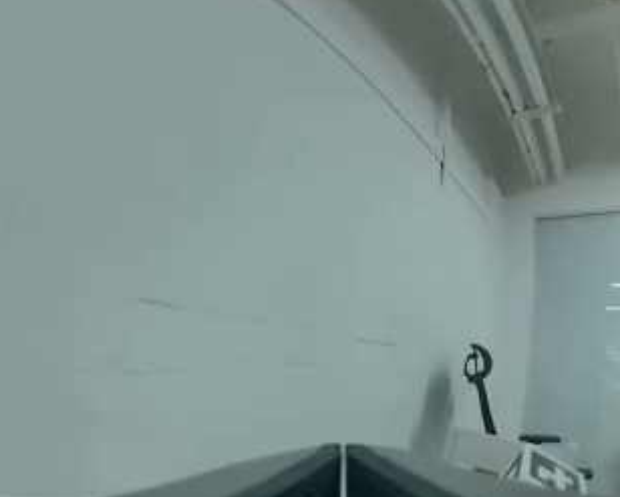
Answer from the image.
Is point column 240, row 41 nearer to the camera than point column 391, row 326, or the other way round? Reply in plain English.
Looks like point column 240, row 41.
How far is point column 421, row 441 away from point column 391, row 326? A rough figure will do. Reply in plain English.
Somewhere around 67 centimetres.
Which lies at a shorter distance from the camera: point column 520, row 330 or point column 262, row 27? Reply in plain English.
Point column 262, row 27 is in front.
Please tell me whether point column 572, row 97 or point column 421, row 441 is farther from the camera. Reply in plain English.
The farther one is point column 572, row 97.
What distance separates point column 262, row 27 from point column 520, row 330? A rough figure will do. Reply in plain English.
That's roughly 247 centimetres.
